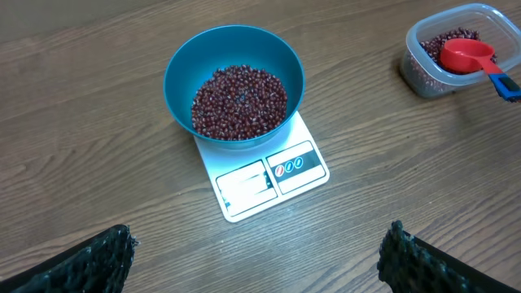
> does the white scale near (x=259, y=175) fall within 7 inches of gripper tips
nope
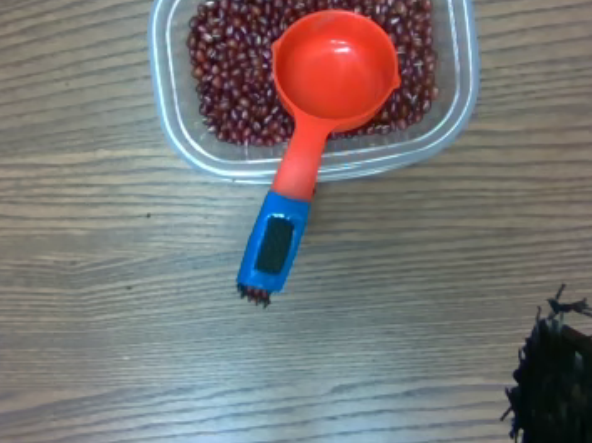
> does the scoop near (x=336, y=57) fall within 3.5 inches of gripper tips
nope
